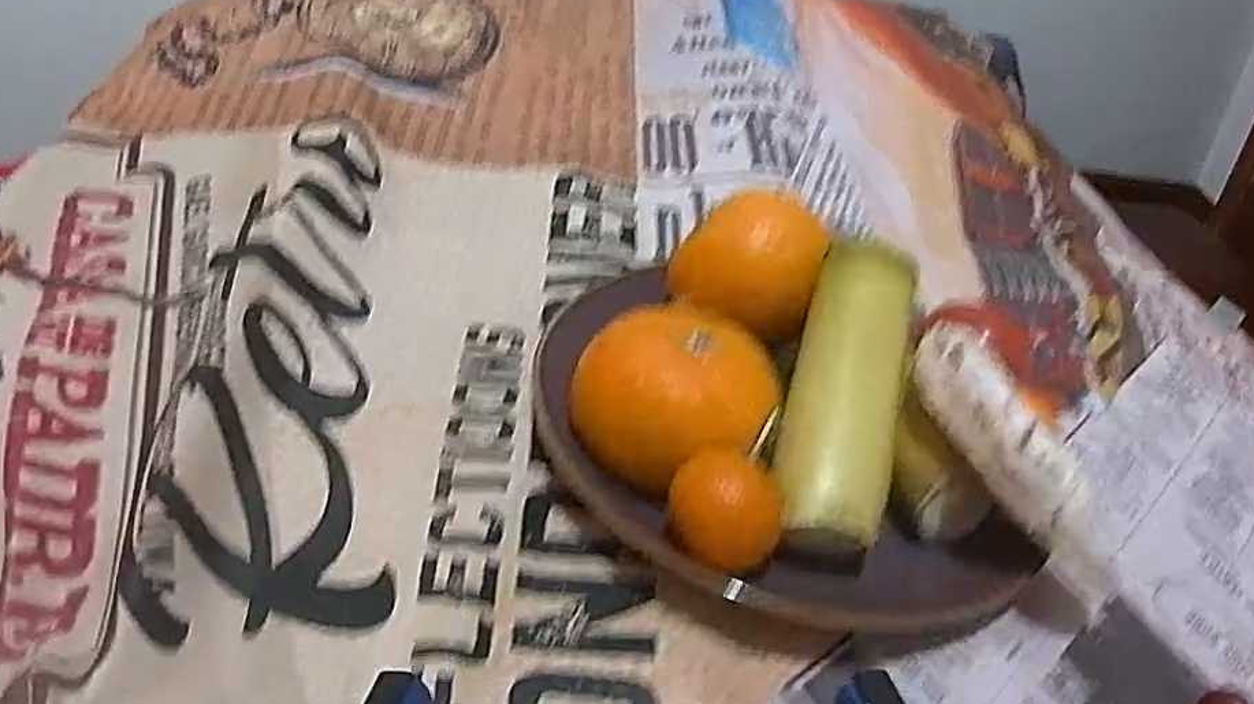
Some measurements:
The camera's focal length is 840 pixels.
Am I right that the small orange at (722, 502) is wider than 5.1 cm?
No
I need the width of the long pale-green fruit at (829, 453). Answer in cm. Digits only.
3.6
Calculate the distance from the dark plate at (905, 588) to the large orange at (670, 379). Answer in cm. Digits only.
9.6
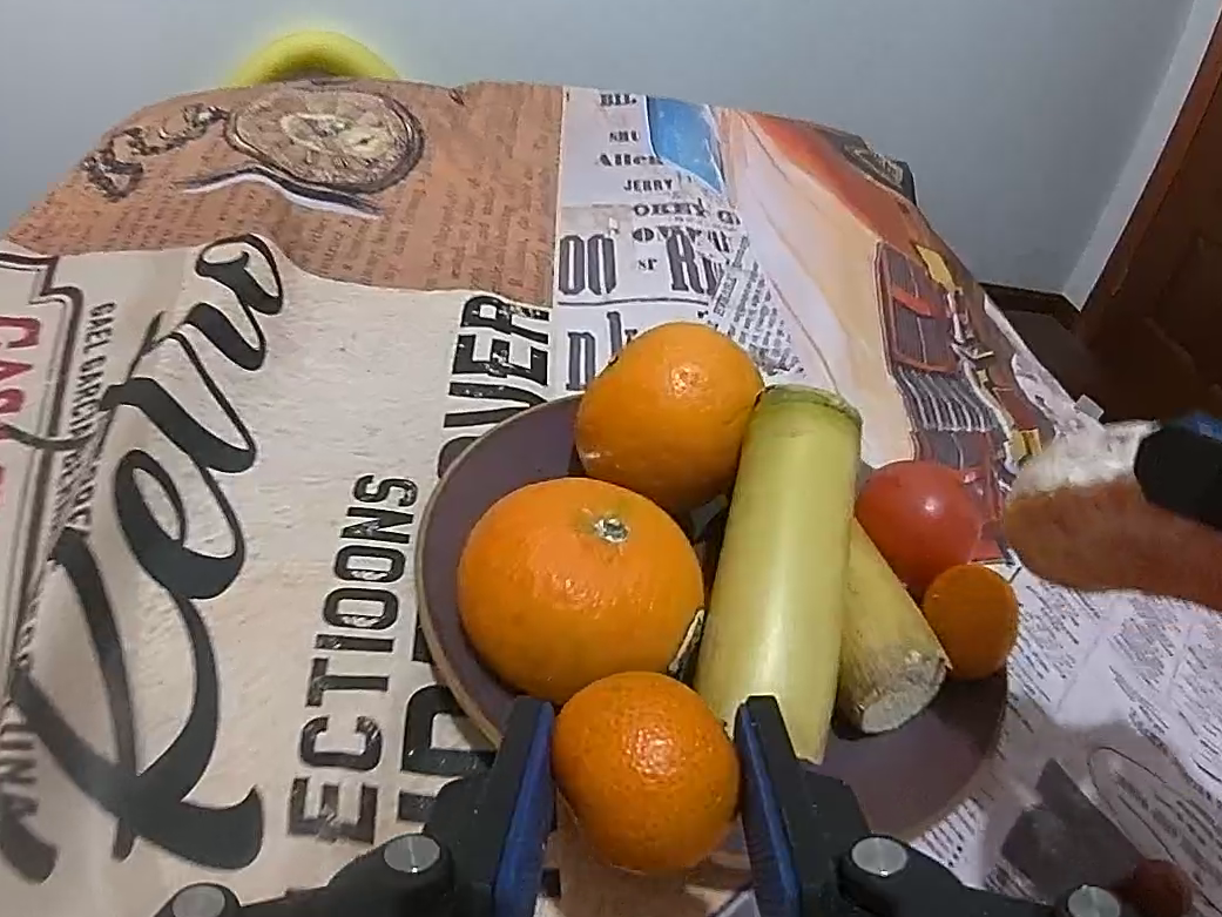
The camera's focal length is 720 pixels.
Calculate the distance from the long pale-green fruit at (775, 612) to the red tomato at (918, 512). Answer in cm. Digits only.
8.4
